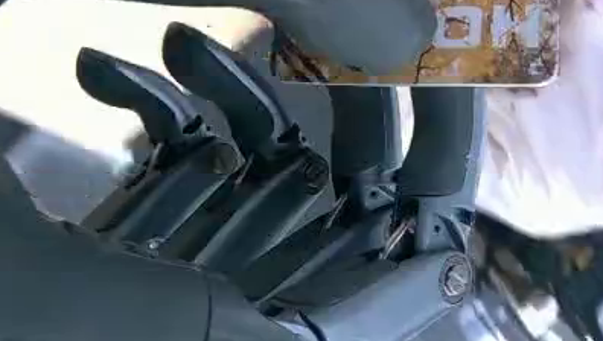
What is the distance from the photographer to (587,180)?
2.448ft

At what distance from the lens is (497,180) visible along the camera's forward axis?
791mm

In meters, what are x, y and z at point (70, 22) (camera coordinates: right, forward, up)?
(-0.174, 0.535, 0.115)

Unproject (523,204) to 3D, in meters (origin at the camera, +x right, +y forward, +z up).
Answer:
(0.274, 0.788, -0.043)

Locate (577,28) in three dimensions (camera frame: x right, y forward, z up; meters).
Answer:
(0.334, 0.750, 0.173)

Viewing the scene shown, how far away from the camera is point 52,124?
0.602 meters

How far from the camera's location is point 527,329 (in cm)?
195.9

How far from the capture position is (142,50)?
0.587 m

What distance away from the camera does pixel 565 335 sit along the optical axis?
6.038 feet

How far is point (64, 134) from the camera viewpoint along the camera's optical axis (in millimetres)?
620

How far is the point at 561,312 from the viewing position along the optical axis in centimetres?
187.2

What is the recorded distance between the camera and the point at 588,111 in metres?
0.736
